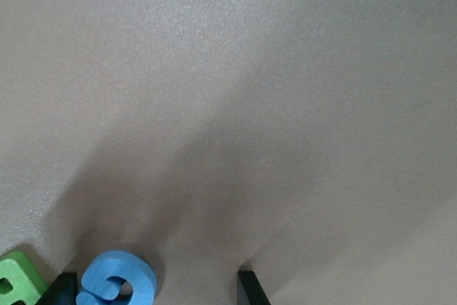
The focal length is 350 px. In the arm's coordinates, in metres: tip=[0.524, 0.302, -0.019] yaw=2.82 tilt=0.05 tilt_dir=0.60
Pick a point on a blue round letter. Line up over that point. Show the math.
Blue round letter: at (117, 290)
Going straight down, the gripper lands at: (156, 282)
Gap right in the picture ≈ -0.013 m
Gap up in the picture ≈ 0.008 m, ignoring height (the point only appears below the landing spot because of the viewpoint)
Picture right, in the arm's axes = (cos(yaw), sin(yaw)) = (cos(2.82), sin(2.82)) = (-0.949, 0.316)
Picture up, in the arm's axes = (-sin(yaw), cos(yaw)) = (-0.316, -0.949)
Move = gap right * picture right + gap up * picture up = -0.013 * (-0.949, 0.316) + 0.008 * (-0.316, -0.949) = (0.010, -0.012) m
New position = tip + move = (0.524, 0.302) + (0.010, -0.012) = (0.534, 0.290) m
Length of the move = sqrt(0.010^2 + (-0.012)^2) = 0.016 m
Lined up already (within 0.02 m)? 0.016 < 0.02, so yes
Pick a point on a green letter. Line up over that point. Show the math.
Green letter: at (7, 284)
Going straight down, the gripper lands at: (156, 282)
Gap right in the picture ≈ -0.061 m
Gap up in the picture ≈ 0.008 m
Picture right, in the arm's axes = (cos(yaw), sin(yaw)) = (cos(2.82), sin(2.82)) = (-0.949, 0.316)
Picture up, in the arm's axes = (-sin(yaw), cos(yaw)) = (-0.316, -0.949)
Move = gap right * picture right + gap up * picture up = -0.061 * (-0.949, 0.316) + 0.008 * (-0.316, -0.949) = (0.055, -0.027) m
New position = tip + move = (0.524, 0.302) + (0.055, -0.027) = (0.579, 0.275) m
Length of the move = sqrt(0.055^2 + (-0.027)^2) = 0.061 m
Lined up already (within 0.02 m)? 0.061 >= 0.02, so no
